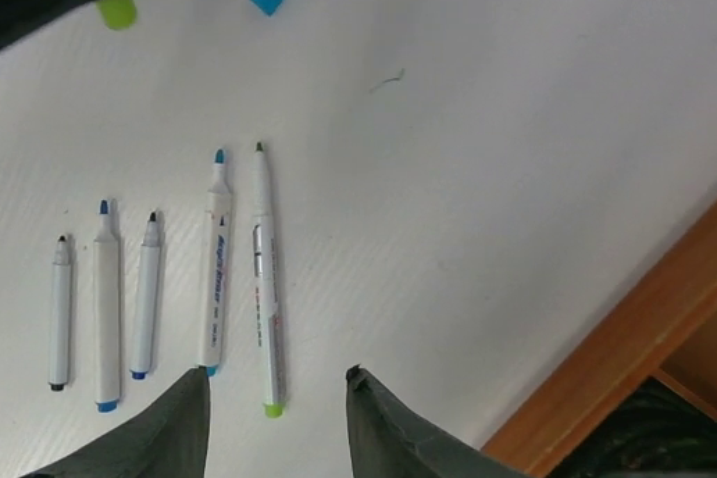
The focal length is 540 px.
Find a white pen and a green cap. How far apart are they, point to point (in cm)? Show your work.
White pen: pixel (150, 250), depth ~ 26.8 cm
Green cap: pixel (125, 10), depth ~ 17.7 cm
Offset across the image ~ 7.0 cm
Depth offset = 26.8 - 17.7 = 9.1 cm
Total distance = sqrt(offset across the image**2 + depth offset**2) = sqrt(7.0**2 + 9.1**2) = 11.5 cm
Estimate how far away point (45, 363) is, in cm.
30.2
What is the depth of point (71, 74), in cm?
26.4
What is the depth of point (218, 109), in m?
0.25
